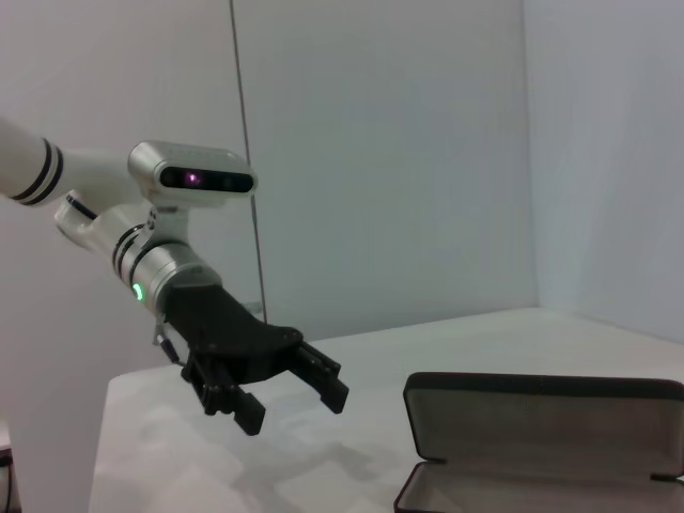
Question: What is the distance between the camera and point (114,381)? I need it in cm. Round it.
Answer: ~76 cm

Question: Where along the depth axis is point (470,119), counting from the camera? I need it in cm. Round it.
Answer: ~94 cm

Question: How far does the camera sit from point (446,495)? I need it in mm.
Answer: ~435 mm

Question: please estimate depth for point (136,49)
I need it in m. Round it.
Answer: ~0.80 m

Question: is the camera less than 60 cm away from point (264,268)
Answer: no

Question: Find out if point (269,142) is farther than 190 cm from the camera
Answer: no

